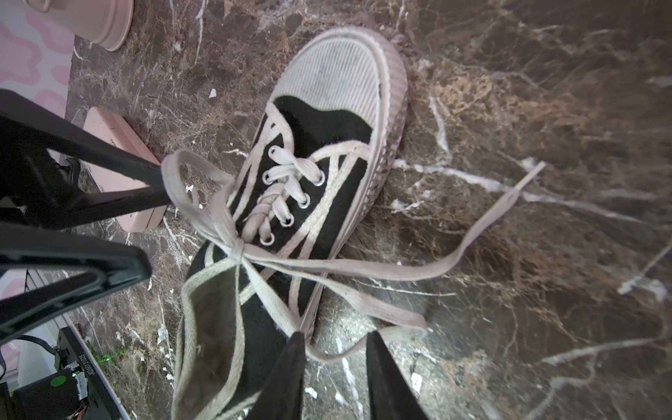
[request] To retreat from the pink case seen at (106, 124), should a gripper at the image's centre head right or left in the picture? Return JSON.
[reply] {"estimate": "right"}
[request] In the camera view, which side of the small knot seen at (236, 250), right or left, faces toward the gripper? Return JSON.
[reply] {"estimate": "right"}
